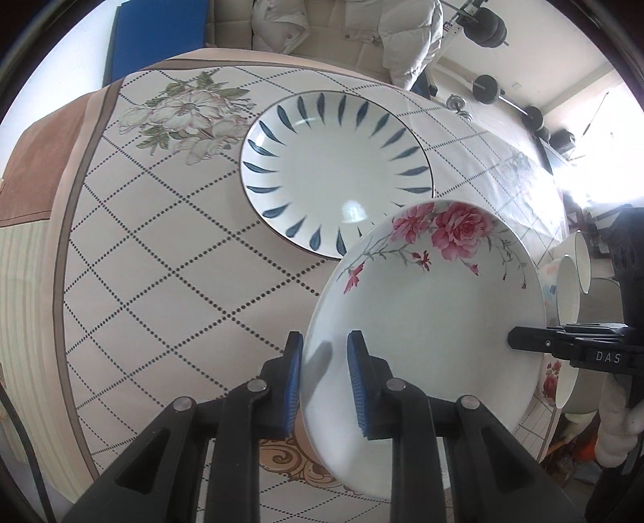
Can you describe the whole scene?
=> A gripper reaches over a table covered with a patterned cloth, where two decorated plates lie close together and some cups stand off to the right. A second black gripper labelled DAS comes in from the right side. Behind the table are a cream padded seat and some barbells.
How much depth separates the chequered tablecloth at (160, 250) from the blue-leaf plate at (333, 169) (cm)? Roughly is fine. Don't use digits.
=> four centimetres
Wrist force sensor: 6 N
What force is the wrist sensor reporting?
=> 6 N
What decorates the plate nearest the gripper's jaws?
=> Pink flowers
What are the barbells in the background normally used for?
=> Lifting weights for exercise
